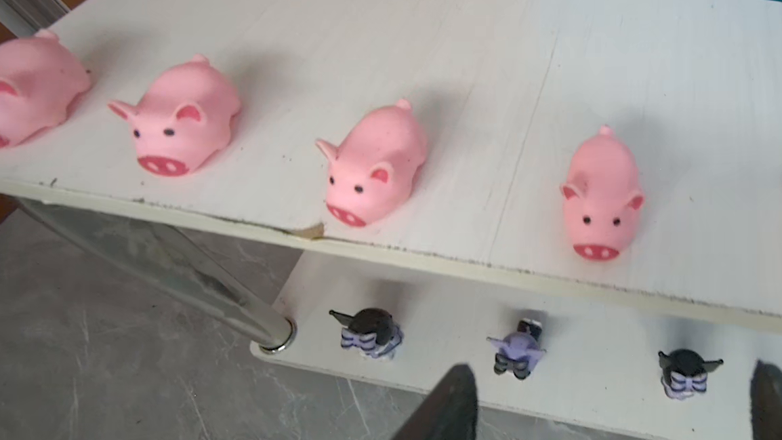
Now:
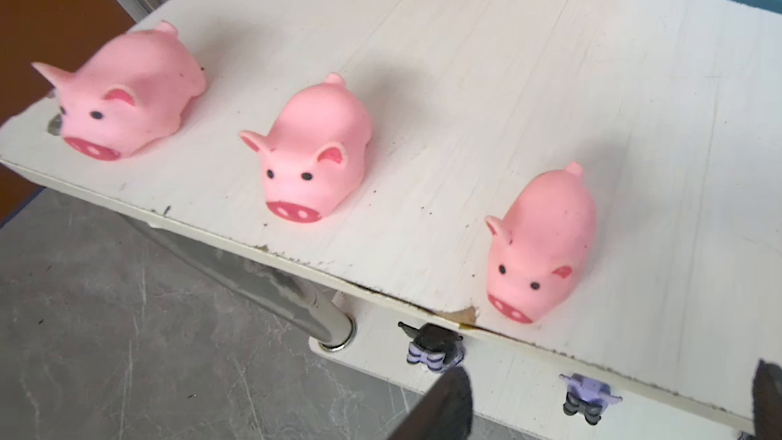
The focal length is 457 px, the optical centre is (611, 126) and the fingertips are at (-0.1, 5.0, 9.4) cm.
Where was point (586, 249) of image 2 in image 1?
[411, 161]
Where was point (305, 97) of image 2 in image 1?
[170, 74]
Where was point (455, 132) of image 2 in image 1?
[317, 97]
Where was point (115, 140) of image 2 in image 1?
[2, 128]
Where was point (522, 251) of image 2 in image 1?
[346, 163]
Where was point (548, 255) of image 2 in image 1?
[368, 164]
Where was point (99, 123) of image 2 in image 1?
out of view
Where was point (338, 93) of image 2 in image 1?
[202, 68]
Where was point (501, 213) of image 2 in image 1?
[336, 141]
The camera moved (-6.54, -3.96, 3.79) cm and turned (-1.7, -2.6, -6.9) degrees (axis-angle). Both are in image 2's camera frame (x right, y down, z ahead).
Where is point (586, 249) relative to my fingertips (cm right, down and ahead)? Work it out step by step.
Match in image 1: (411, 161)
Lens distortion: small
With the camera's turn undone = (411, 161) rotated by (1.7, 2.6, 6.9) degrees = (434, 124)
Shift in x = 434 − 586 = -152 px
Pixels from centre = 434 − 611 = -177 px
Depth = (focal length × move right − pixels from centre × move ahead) / shift = (457 × (-6.54) − (-177) × 3.79) / (-152) = (-2988.78 − (-670.83)) / (-152) = -2317.95 / (-152) = 15.2 cm
Right of the camera ≈ -0.8 cm
Down from the camera ≈ 3.8 cm
Offset = (right, down, depth) − fingertips = (-0.8, 3.8, 15.2) − (-0.1, 5.0, 9.4) = (-0.7, -1.2, 5.8) cm
Between the fingers? no
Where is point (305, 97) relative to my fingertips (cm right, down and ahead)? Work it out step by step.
Match in image 1: (170, 74)
Lens distortion: small
With the camera's turn undone = (170, 74) rotated by (1.7, 2.6, 6.9) degrees = (216, 13)
Shift in x = 216 − 305 = -89 px
Pixels from centre = 216 − 611 = -395 px
Depth = (focal length × move right − pixels from centre × move ahead) / shift = (457 × (-6.54) − (-395) × 3.79) / (-89) = (-2988.78 − (-1497.05)) / (-89) = -1491.73 / (-89) = 16.8 cm
Right of the camera = (x − centre x) × depth / focal length = (305 − 611) × 16.8 / 457 = -11.2 cm
Down from the camera = (y − centre y) × depth / focal length = (97 − 126) × 16.8 / 457 = -1.1 cm
Offset = (right, down, depth) − fingertips = (-11.2, -1.1, 16.8) − (-0.1, 5.0, 9.4) = (-11.1, -6.1, 7.4) cm
Between the fingers? no
